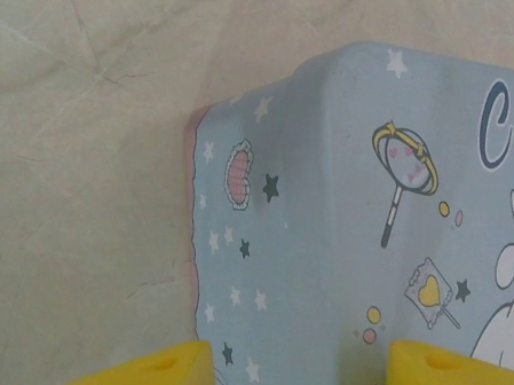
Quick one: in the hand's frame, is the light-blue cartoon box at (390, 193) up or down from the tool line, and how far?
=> Go 1.2in up.
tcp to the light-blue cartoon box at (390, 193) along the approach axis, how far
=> Approximately 0.6in.
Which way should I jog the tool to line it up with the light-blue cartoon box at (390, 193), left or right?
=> My answer: right.
